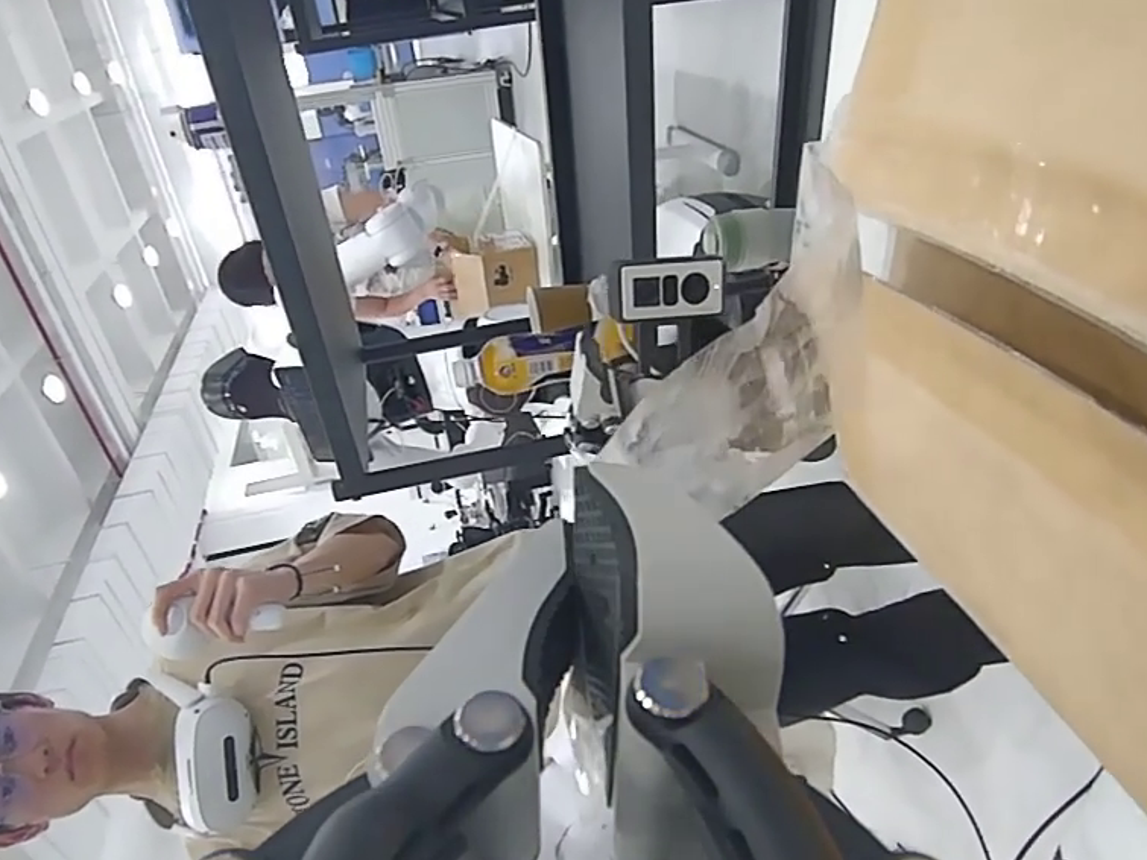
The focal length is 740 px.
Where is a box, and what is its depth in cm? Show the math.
Pixel: (494, 274)
Edge pixels: (454, 280), (537, 266)
Span in the image = √((537 − 454)² + (280 − 266)²) = 84 px
Physical span ≈ 20.4 cm
Depth = focal length × physical span / span in the image = 740 × 20.4 / 84 = 179.7 cm
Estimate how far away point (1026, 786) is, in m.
1.285
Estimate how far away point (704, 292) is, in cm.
42.8
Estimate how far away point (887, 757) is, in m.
1.678
